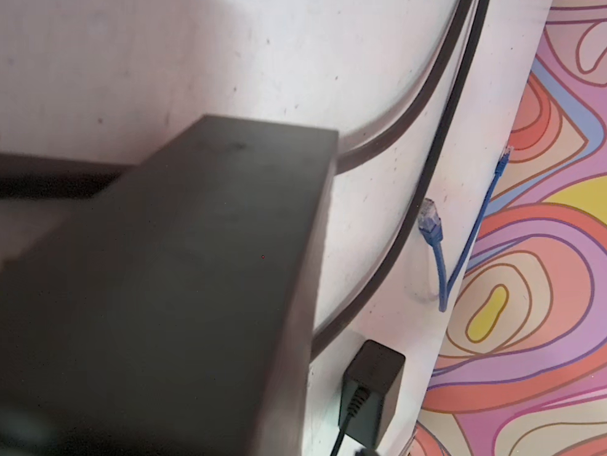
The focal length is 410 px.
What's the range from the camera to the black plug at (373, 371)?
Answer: 9.5 inches
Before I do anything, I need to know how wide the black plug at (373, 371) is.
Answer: 0.9 inches
